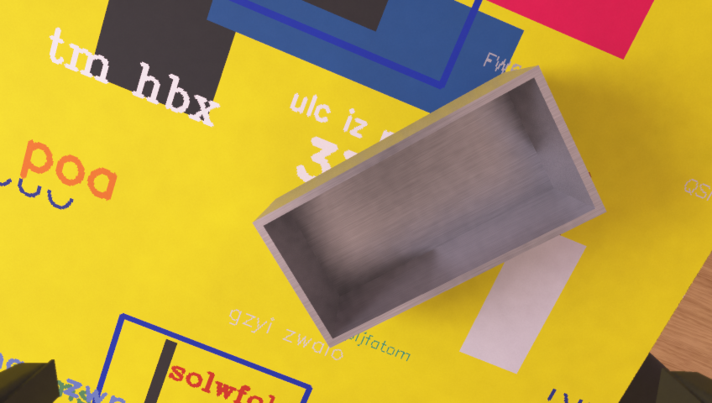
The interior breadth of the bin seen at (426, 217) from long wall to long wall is 6.2 centimetres.
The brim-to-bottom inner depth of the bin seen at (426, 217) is 4.7 centimetres.
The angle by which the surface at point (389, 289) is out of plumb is 0°.
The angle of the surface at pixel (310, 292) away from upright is 1°.
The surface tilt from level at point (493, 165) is 0°.
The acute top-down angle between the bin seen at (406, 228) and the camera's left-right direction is 29°.
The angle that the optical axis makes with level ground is 77°.
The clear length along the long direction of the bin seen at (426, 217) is 12.9 centimetres.
